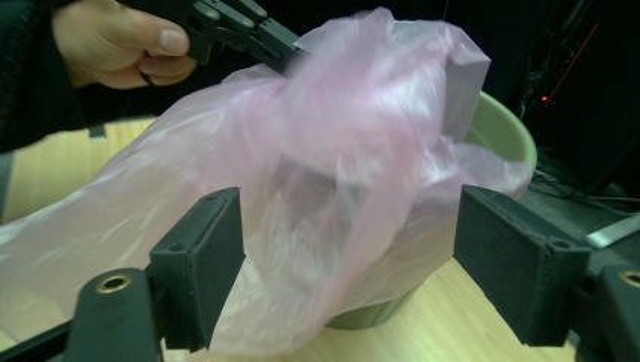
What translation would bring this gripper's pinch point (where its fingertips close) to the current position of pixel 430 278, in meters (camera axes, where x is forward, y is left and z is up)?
(0.260, -0.118, -0.104)

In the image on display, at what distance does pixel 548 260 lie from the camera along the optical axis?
6.5 cm

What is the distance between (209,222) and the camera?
0.08 metres

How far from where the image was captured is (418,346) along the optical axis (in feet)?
1.02

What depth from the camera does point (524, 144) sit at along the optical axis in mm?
237

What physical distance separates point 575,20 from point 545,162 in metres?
0.72

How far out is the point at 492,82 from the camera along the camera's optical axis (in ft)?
4.78

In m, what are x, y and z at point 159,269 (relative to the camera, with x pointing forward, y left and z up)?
(0.064, 0.031, -0.017)

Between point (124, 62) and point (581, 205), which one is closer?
point (124, 62)

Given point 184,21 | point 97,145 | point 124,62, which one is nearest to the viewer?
point 184,21

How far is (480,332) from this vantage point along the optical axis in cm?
33.0

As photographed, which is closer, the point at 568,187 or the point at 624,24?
the point at 624,24

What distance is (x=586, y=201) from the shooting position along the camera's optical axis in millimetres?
1624

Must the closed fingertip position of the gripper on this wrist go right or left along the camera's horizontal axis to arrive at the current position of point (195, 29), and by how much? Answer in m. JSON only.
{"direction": "left", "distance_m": 0.088}

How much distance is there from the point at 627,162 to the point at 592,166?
0.12 m

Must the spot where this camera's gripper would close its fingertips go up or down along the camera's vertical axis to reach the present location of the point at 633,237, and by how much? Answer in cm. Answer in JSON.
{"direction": "down", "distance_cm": 24.7}

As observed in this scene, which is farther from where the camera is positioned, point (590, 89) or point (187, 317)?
point (590, 89)

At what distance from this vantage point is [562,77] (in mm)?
1699

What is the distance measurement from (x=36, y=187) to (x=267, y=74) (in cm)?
36.1

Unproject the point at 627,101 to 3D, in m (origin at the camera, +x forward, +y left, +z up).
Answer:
(1.339, -1.263, 0.326)

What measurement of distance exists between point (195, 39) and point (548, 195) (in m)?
1.89

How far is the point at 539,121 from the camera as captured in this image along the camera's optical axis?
1.83m

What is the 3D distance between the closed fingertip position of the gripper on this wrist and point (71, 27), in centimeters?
23.3

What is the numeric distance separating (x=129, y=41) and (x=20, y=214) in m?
0.29

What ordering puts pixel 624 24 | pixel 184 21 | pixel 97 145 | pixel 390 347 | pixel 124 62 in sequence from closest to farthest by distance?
pixel 184 21 < pixel 124 62 < pixel 390 347 < pixel 97 145 < pixel 624 24

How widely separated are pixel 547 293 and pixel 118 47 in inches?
10.44

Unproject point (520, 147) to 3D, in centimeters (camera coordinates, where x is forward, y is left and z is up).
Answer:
(24.0, -14.7, 2.5)
